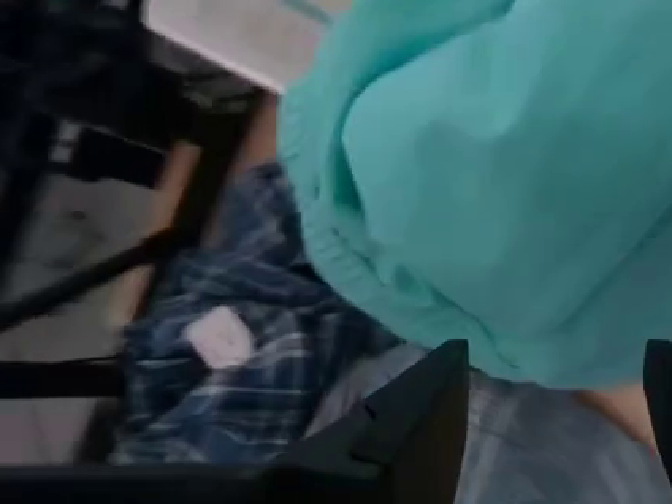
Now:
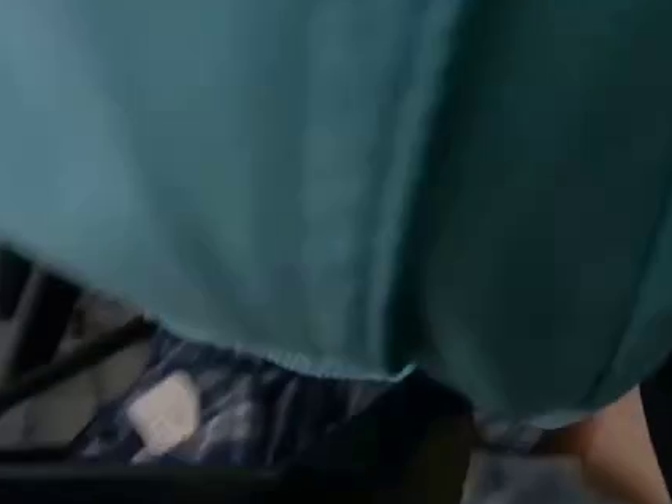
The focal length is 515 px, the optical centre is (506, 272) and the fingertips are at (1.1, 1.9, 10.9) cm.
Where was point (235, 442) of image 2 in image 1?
[296, 358]
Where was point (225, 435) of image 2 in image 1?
[287, 353]
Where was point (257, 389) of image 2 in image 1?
[303, 321]
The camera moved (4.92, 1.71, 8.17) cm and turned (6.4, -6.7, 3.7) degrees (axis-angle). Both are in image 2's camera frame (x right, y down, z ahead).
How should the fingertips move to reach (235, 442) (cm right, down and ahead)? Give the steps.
In image 1: (296, 358)
Lens distortion: small
Corrected for the turn = (296, 358) rotated by (-6.4, 6.7, -3.7) degrees = (367, 425)
Disparity in x = 367 - 235 = 132 px
Pixels from centre = 367 - 506 = -139 px
Depth = (focal length × move right - pixels from centre × move ahead) / disparity = (515 × 4.92 - (-139) × 8.17) / 132 = (2533.8 - (-1135.63)) / 132 = 3669.43 / 132 = 27.8 cm
Right of the camera ≈ -14.8 cm
Down from the camera ≈ 9.3 cm
From the fingertips = (right, down, depth) - fingertips = (-14.8, 9.3, 27.8) - (1.1, 1.9, 10.9) = (-15.9, 7.4, 16.9) cm
If I closed now, would that point be between the fingertips? no
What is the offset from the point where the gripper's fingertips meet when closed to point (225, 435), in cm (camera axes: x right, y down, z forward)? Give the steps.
In image 1: (287, 353)
Lens distortion: small
Corrected for the turn = (287, 353) rotated by (-6.4, 6.7, -3.7) degrees = (358, 421)
Disparity in x = 358 - 225 = 133 px
Pixels from centre = 358 - 506 = -148 px
Depth = (focal length × move right - pixels from centre × move ahead) / disparity = (515 × 4.92 - (-148) × 8.17) / 133 = (2533.8 - (-1209.16)) / 133 = 3742.96 / 133 = 28.1 cm
Right of the camera ≈ -15.5 cm
Down from the camera ≈ 9.0 cm
From the fingertips = (right, down, depth) - fingertips = (-15.5, 9.0, 28.1) - (1.1, 1.9, 10.9) = (-16.6, 7.1, 17.2) cm
If I closed now, would that point be between the fingertips? no
